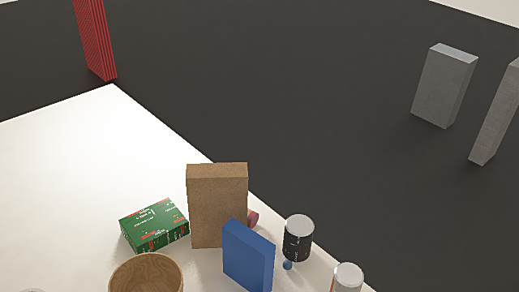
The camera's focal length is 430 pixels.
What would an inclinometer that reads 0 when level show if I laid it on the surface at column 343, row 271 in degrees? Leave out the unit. 0
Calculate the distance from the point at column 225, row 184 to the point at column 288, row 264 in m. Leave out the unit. 0.27
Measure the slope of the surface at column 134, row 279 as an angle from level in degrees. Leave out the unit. 73
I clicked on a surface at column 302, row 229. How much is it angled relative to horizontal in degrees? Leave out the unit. 1
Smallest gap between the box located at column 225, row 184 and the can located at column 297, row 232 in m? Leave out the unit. 0.10
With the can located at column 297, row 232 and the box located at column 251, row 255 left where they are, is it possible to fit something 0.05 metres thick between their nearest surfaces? Yep.
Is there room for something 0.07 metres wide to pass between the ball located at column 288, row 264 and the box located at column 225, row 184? Yep.
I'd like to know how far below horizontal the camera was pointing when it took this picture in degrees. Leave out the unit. 38
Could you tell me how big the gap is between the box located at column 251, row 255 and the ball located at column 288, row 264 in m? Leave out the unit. 0.07
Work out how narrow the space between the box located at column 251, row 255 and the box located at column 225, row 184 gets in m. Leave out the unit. 0.05
